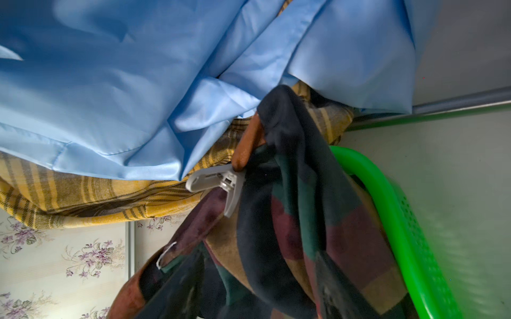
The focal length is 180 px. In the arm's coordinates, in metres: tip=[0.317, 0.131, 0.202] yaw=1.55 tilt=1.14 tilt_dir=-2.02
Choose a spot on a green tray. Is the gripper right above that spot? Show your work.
Green tray: at (435, 303)
Spot straight below the gripper: (430, 206)
Offset right in the image ≈ 0.038 m
Offset up in the image ≈ -0.033 m
Image right, in the arm's axes = (cos(yaw), sin(yaw)) = (cos(1.55), sin(1.55)) = (0.021, 1.000)
Image up, in the arm's axes = (-sin(yaw), cos(yaw)) = (-1.000, 0.021)
Move = offset right × image right + offset up × image up = 0.038 × (0.021, 1.000) + (-0.033) × (-1.000, 0.021) = (0.034, 0.037) m
Goal = tip + move = (0.317, 0.131) + (0.034, 0.037) = (0.351, 0.168) m
Distance to move = √(0.034² + 0.037²) = 0.050 m
Lined up (within 0.02 m)? 0.050 ≥ 0.02, so no
